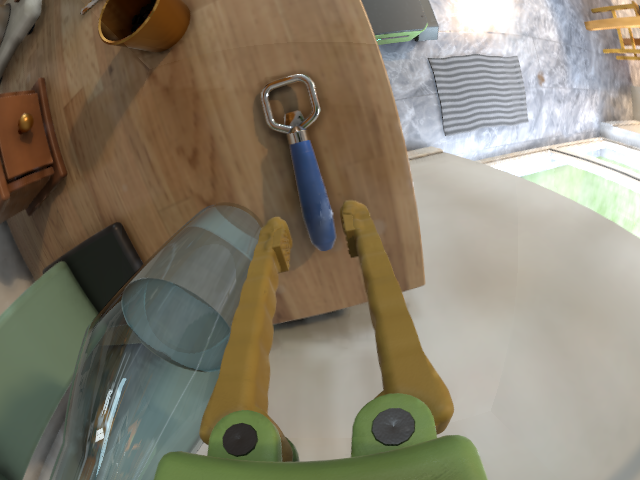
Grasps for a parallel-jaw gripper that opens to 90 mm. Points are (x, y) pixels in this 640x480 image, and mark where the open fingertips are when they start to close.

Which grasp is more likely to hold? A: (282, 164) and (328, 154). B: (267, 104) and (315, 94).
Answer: A

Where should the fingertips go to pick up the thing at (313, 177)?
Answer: [[279, 170], [331, 156]]

